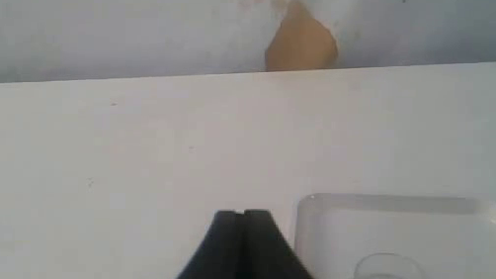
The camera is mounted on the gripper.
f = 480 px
gripper has to go left to reach the white tray at (467, 243)?
no
Project the fingertip-to-white tray at (467, 243) vector onto the approach axis: how long is it, in centimetres? Leave out the unit.
22.1
